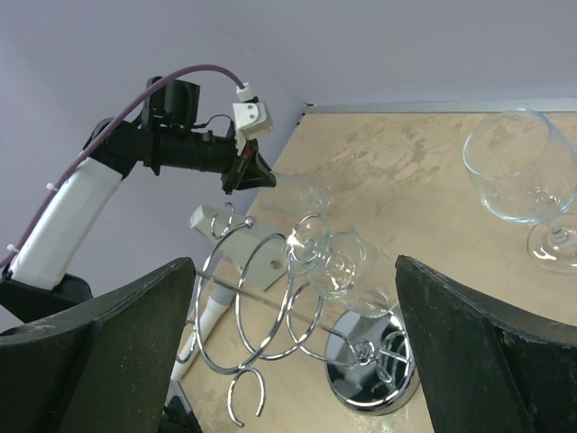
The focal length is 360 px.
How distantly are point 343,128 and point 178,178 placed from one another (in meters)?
0.397

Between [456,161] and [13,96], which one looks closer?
[456,161]

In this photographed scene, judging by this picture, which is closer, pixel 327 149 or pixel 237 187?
pixel 237 187

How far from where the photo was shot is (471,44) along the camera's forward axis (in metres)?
0.480

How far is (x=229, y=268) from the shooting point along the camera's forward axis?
2.775 ft

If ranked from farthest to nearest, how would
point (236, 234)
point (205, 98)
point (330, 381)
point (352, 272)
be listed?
point (205, 98) → point (236, 234) → point (330, 381) → point (352, 272)

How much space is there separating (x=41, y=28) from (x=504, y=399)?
850 millimetres

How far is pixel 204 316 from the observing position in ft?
2.478

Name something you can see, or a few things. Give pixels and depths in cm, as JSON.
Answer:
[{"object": "goblet", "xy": [518, 171], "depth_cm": 26.2}]

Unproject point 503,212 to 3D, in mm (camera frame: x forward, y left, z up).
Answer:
(299, -177, 8)

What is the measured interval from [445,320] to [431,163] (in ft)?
1.673

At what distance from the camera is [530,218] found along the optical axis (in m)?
0.295

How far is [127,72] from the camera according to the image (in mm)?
725

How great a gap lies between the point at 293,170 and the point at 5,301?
1.888 feet

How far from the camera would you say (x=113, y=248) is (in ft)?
2.596

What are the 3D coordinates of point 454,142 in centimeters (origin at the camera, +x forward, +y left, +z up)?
(54.6, -24.6, 12.4)

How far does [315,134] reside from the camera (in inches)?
32.87

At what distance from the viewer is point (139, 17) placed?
0.713 m
